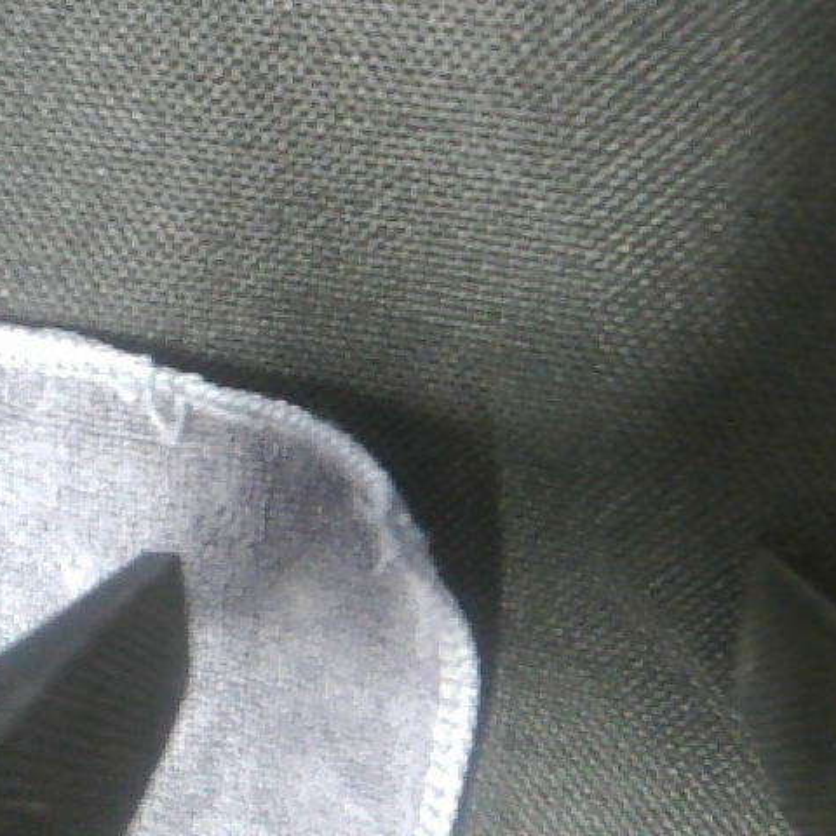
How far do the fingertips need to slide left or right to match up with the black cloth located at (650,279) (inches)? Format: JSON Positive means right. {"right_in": 1.0}
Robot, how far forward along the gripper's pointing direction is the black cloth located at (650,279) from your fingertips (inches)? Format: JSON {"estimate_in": 0.4}
